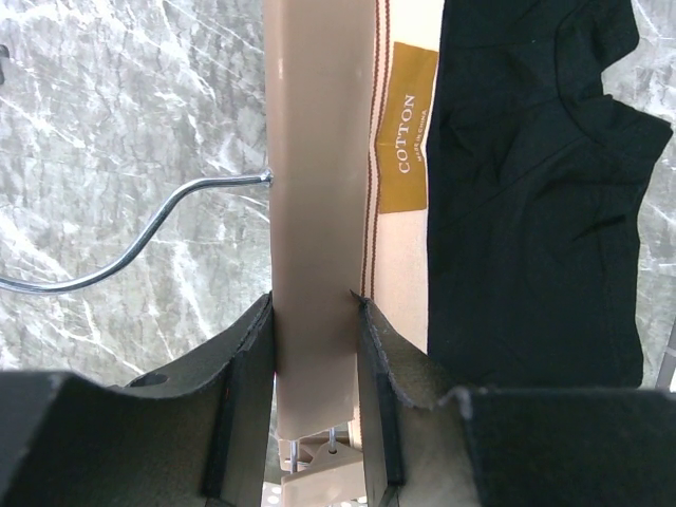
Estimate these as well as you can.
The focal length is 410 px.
Can you tell how far the gold label reading COTTON near x=408, y=132 is from the camera? Roughly is fine. Don't use digits.

Fifteen centimetres

What's the distance from my viewpoint to pixel x=481, y=157? Roughly is fine. Don't use digits.

Twenty-four centimetres

Taking depth into account, what's the distance between the gold label reading COTTON near x=408, y=132 and pixel x=531, y=362? Roughly is fine. Don't use digits.

Eighteen centimetres

Need the farther of pixel x=639, y=226 and pixel x=416, y=237 from the camera.

Pixel x=639, y=226

camera to pixel x=242, y=259 distance pls
Roughly is fine. Don't use digits.

Twenty-six centimetres

What distance separates pixel x=177, y=55 from the camera? Roughly is fine. Don't use digits.

Twenty-five centimetres

